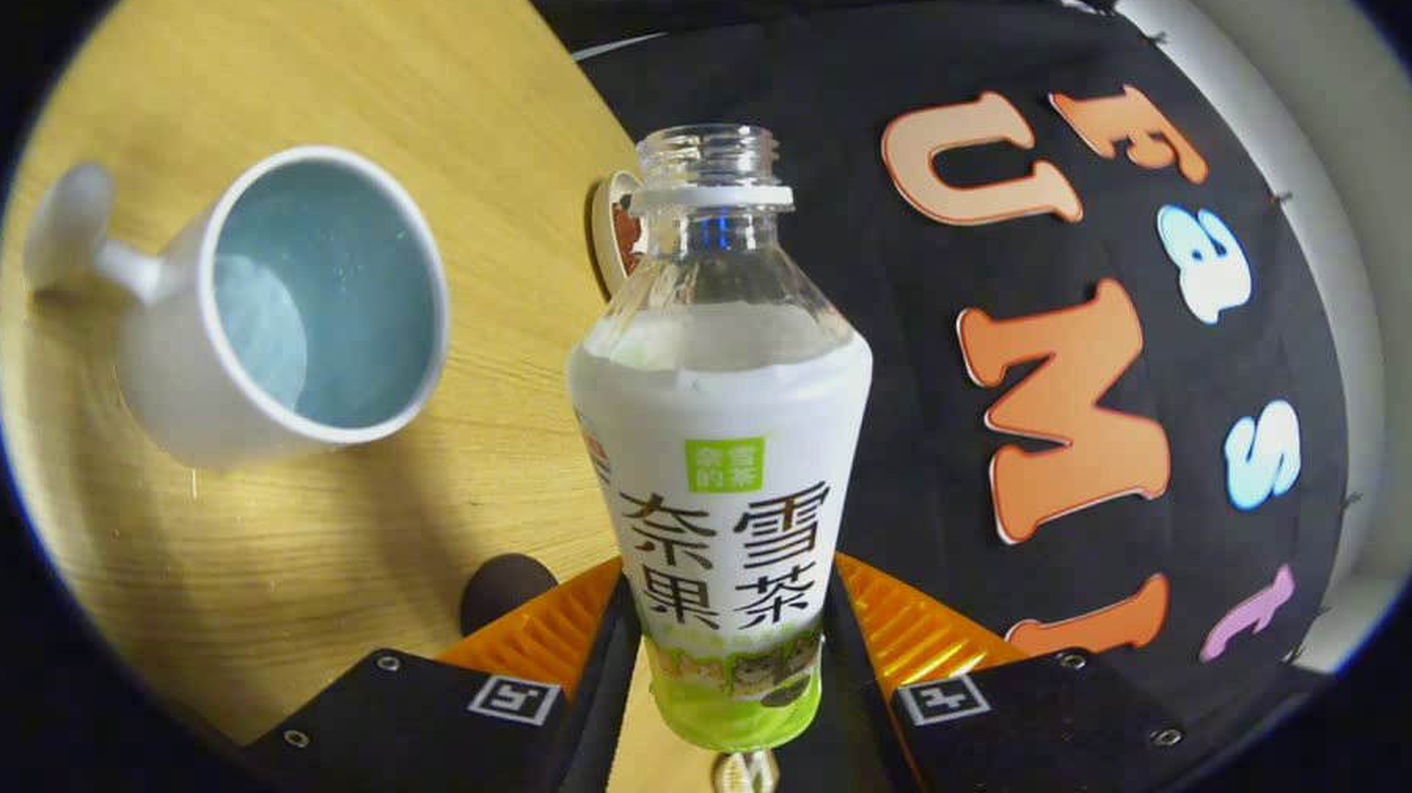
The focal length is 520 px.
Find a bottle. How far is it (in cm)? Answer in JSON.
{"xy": [718, 365], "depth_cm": 7.9}
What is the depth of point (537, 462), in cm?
29.7
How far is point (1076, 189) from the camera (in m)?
0.63
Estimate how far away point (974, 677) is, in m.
0.07
